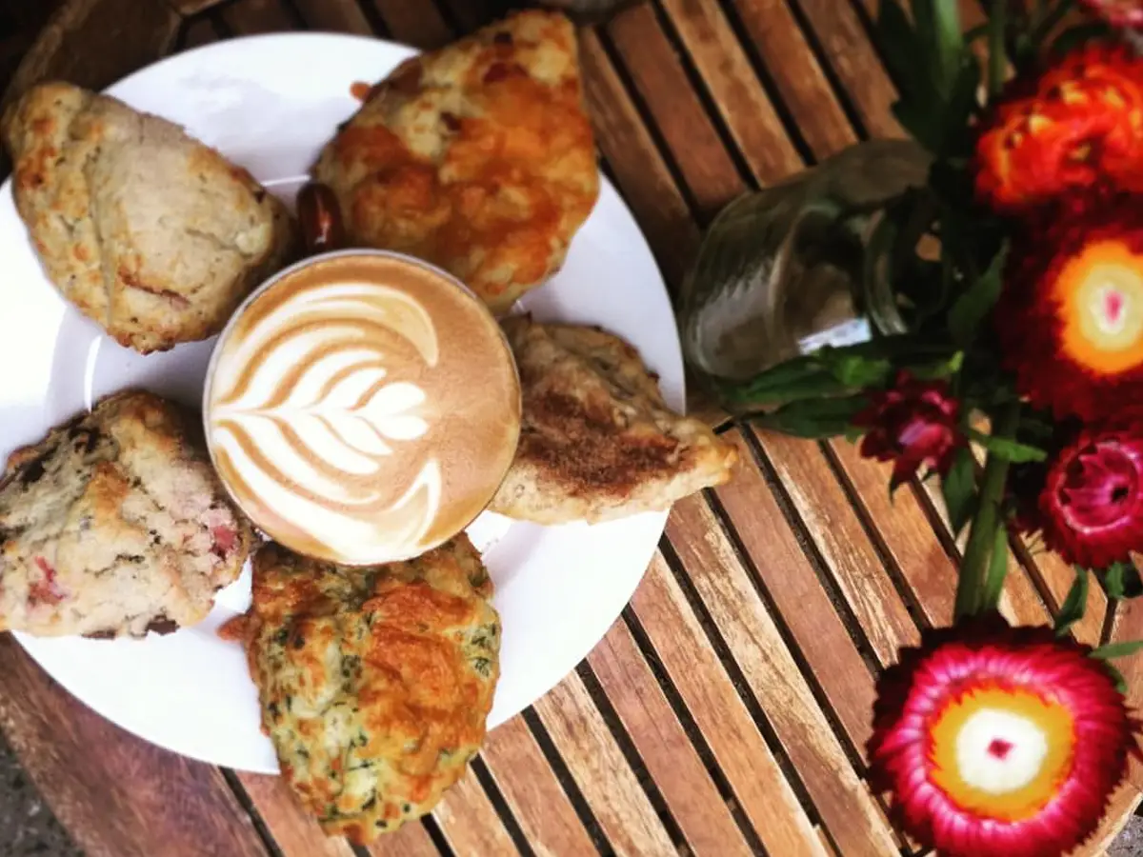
Question: What's the depth to the scone at [371, 679]? A rough figure will do.
Answer: ~19 inches

Question: Roughly how much farther back than the spot at [1082, 105] is the spot at [307, 717]? A rough figure will do.
Answer: ~6 inches

Question: Quick one: depth of the cappuccino cup? A rough figure will do.
Answer: ~19 inches

